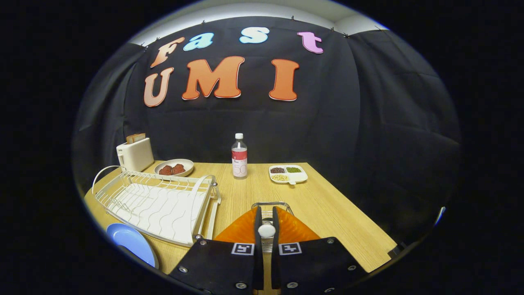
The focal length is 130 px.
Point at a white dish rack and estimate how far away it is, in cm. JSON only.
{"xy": [159, 203], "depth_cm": 26.7}
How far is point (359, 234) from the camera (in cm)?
18.2
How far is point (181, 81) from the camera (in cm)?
56.3
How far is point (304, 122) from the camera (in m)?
0.720
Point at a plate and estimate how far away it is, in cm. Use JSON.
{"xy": [295, 176], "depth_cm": 49.6}
